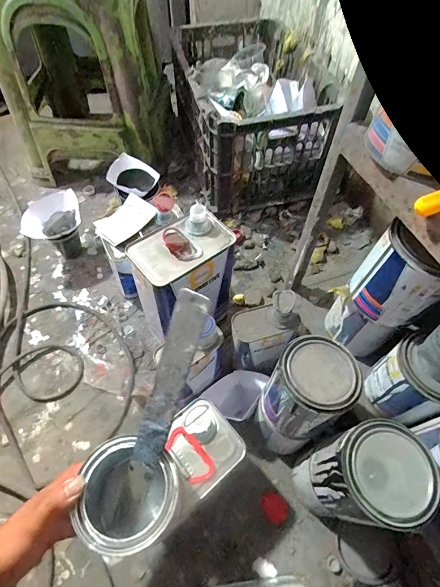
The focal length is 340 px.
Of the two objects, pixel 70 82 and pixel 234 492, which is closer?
pixel 234 492

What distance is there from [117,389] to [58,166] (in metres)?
0.753

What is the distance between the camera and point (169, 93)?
1152 mm

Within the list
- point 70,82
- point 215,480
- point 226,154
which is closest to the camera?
point 215,480

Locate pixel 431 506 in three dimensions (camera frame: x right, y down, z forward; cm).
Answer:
(22.1, 22.3, 35.1)

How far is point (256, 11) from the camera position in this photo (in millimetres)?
1204

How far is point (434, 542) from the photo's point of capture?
0.472 metres

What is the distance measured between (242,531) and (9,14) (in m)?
1.091

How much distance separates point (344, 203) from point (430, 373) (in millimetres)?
667

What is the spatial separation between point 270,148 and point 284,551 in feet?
2.647

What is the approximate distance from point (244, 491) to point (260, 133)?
0.728 m

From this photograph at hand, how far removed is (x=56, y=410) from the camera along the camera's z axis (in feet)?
2.194

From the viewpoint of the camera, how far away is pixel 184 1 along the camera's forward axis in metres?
1.251

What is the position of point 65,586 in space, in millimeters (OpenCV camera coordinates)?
(-238, 452, 517)

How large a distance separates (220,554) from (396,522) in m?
0.321

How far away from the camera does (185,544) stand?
1.776 ft

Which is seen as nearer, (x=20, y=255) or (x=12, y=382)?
(x=12, y=382)

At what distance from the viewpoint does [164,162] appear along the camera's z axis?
1051 mm

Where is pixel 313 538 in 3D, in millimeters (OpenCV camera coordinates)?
(152, 400, 548)

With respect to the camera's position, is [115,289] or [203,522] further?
[115,289]

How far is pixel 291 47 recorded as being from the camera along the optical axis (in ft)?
3.103

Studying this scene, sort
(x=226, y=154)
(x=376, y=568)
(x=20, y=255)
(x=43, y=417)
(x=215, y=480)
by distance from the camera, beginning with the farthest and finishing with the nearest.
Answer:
(x=20, y=255) → (x=226, y=154) → (x=43, y=417) → (x=376, y=568) → (x=215, y=480)

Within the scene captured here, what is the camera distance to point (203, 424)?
0.470m
